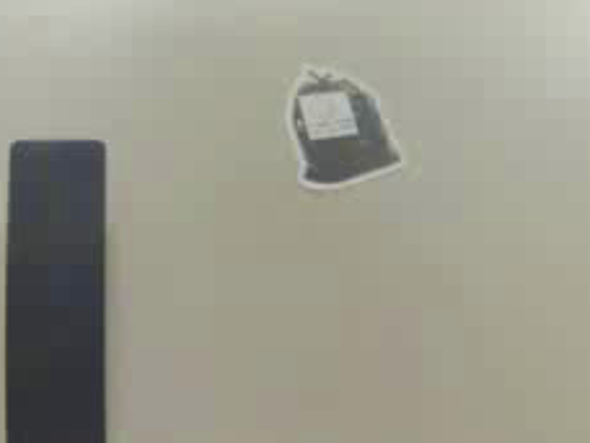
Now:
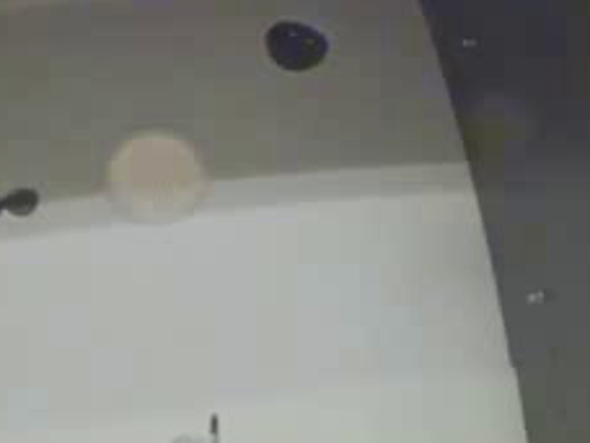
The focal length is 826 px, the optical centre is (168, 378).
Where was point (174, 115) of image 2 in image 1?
hidden
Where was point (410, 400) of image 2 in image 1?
hidden
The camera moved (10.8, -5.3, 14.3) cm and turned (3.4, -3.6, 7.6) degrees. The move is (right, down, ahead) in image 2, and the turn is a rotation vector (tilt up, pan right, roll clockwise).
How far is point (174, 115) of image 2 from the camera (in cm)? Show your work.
Same point in image 1: hidden, so can't triangulate
Estimated depth ≈ 48.3 cm
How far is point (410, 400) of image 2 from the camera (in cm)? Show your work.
Same point in image 1: hidden, so can't triangulate
Estimated depth ≈ 45.7 cm
